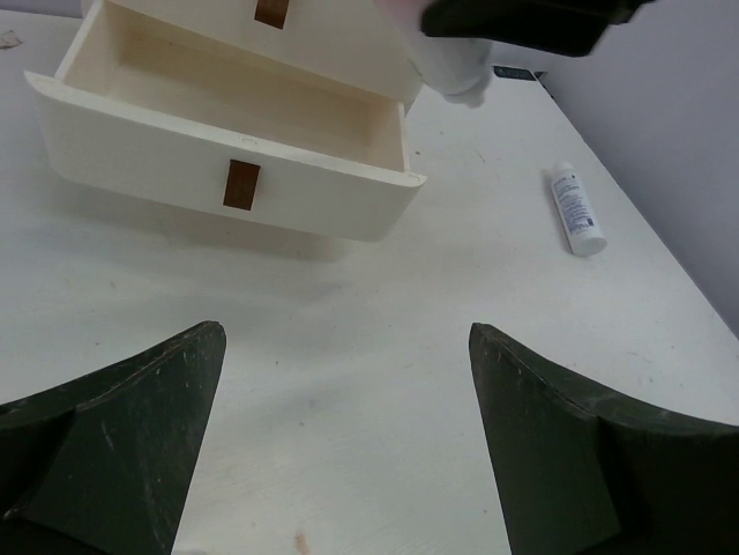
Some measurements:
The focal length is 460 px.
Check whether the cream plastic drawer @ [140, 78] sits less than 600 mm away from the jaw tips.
yep
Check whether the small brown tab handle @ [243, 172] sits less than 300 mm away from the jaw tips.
yep
